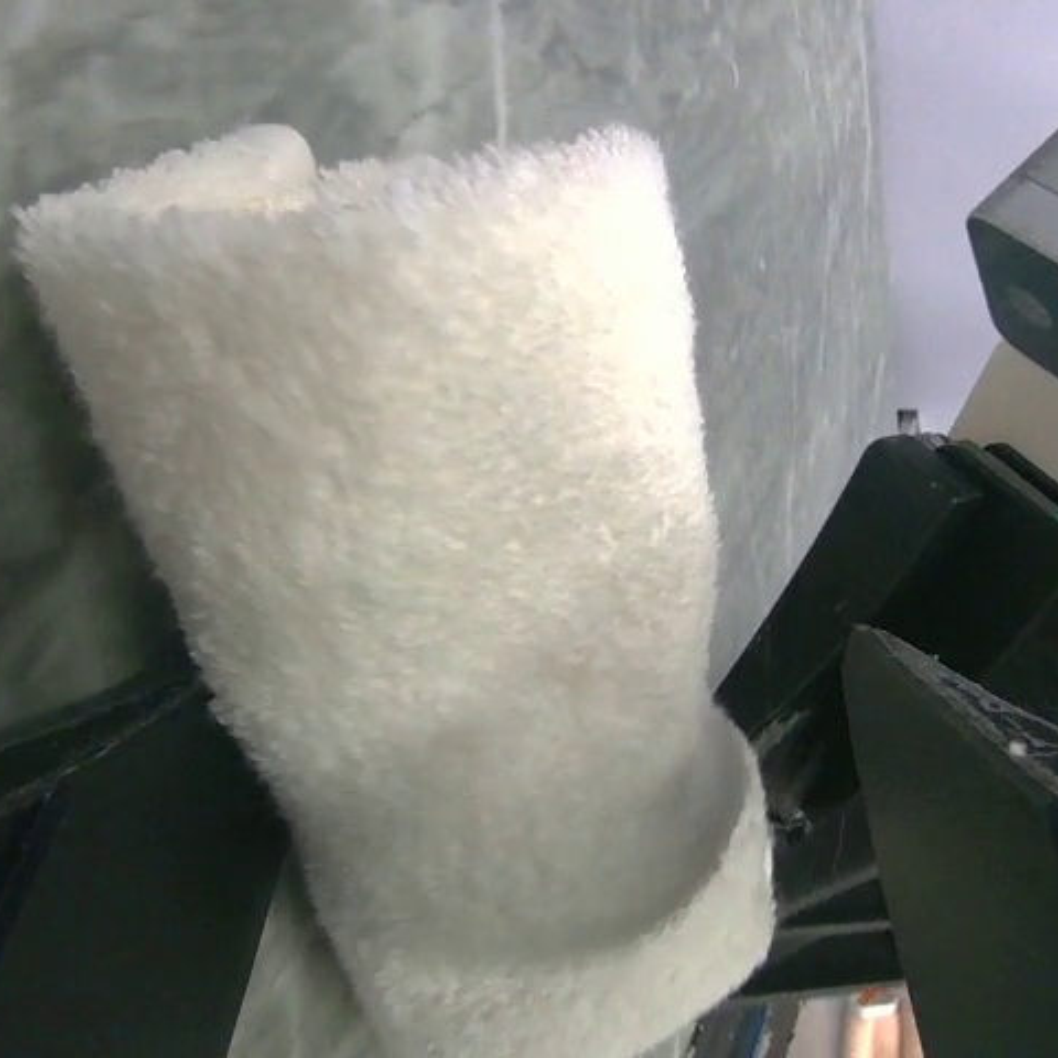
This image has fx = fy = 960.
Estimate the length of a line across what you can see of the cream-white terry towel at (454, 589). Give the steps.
True size ~ 6.2 cm
Endpoints: (192, 643), (714, 536)
Apparent size = sqrt((714 - 192)**2 + (643 - 536)**2) = 533 px
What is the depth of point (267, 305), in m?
0.09
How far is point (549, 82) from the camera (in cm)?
21.5
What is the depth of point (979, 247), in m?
0.16
